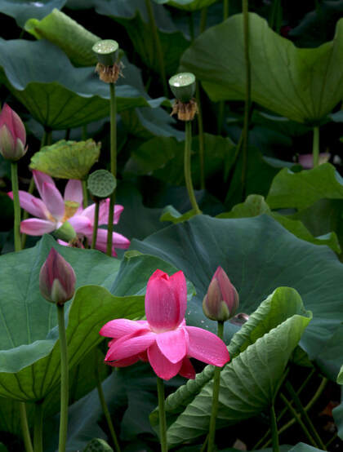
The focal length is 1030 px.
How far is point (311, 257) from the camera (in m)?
2.38
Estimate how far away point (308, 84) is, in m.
3.12
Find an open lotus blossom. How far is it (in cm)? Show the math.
Pixel: (163, 334)
Edge pixels: (108, 322), (227, 350)
Span in pixels = √((227 − 108)² + (350 − 322)²) = 122 px
Actual span ≈ 19.5 cm
Distance from the camera = focal length × actual span / span in pixels = 1030 × 19.5 / 122 = 164.6 cm
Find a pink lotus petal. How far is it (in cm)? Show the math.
Pixel: (165, 301)
Edge pixels: (162, 332), (167, 275)
Span in pixels = √((167 − 162)² + (332 − 275)²) = 57 px
Actual span ≈ 9.2 cm
Distance from the camera = focal length × actual span / span in pixels = 1030 × 9.2 / 57 = 166.2 cm
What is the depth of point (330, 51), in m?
3.09
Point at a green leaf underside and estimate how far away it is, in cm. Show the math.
Pixel: (242, 370)
Edge pixels: (171, 445), (302, 305)
Span in pixels = √((302 − 171)² + (445 − 305)²) = 192 px
Actual span ≈ 35.3 cm
Distance from the camera = focal length × actual span / span in pixels = 1030 × 35.3 / 192 = 189.4 cm
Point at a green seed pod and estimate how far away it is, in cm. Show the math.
Pixel: (183, 86)
Edge pixels: (181, 73), (184, 101)
Span in pixels = √((184 − 181)² + (101 − 73)²) = 28 px
Actual span ≈ 6.2 cm
Distance from the camera = focal length × actual span / span in pixels = 1030 × 6.2 / 28 = 228.1 cm
